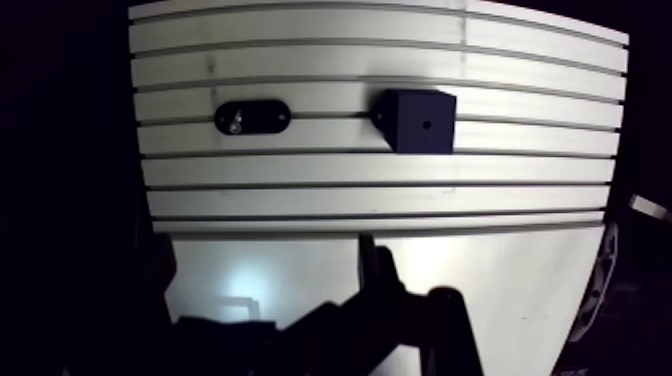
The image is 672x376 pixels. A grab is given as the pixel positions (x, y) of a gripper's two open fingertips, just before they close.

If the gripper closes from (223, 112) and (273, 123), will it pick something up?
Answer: Yes

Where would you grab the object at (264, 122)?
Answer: [[218, 113], [272, 137]]

